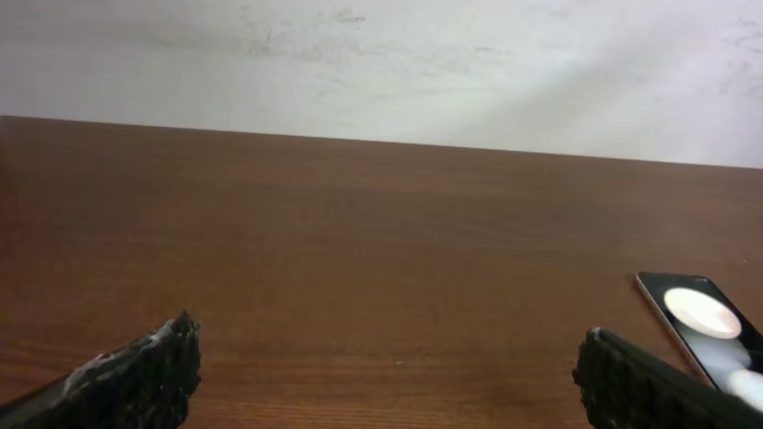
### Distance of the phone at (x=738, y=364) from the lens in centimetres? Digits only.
30.4

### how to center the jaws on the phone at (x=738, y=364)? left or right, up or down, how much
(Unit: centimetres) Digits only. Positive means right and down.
[25.8, 17.1]

